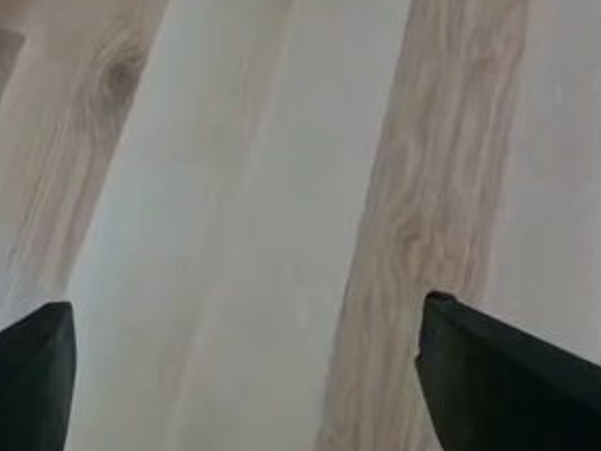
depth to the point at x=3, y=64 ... 22.6 cm
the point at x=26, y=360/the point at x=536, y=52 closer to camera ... The point at x=26, y=360
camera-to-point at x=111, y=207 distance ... 22.3 cm
